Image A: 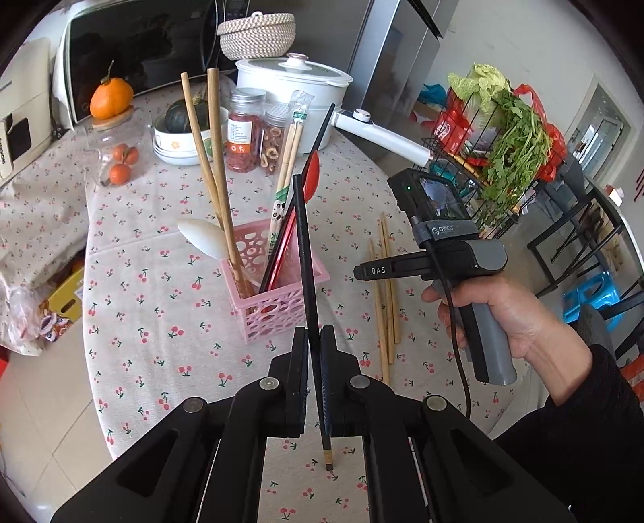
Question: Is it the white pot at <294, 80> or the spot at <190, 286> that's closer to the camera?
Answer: The spot at <190, 286>.

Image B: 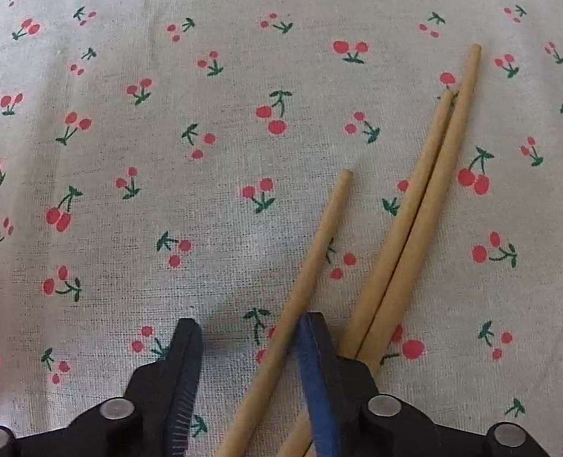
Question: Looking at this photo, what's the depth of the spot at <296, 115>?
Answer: 0.144 m.

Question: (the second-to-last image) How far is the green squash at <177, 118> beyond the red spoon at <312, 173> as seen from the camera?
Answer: 0.125 m.

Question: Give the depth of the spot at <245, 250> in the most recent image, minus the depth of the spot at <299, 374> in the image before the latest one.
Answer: 0.052 m.

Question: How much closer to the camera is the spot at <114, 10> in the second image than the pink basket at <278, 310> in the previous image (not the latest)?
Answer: 0.049 m.

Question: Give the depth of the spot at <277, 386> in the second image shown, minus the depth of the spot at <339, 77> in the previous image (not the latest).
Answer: -0.251 m.

